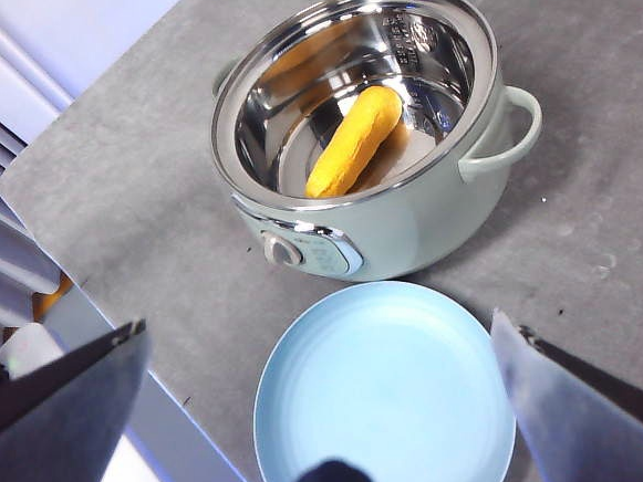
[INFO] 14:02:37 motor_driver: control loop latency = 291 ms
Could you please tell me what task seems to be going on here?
The robot seems to be moving a yellow food-like item between a pot and a plate.
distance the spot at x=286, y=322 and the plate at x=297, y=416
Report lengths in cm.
8.9
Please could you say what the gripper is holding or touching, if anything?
The gripper is open and doesn't appear to be holding anything.
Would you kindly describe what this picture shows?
A pale green electric pot with a long yellow object inside sits on a grey surface beside a light blue plate, with gripper fingers visible at the edges.
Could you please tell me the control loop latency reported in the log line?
291 ms
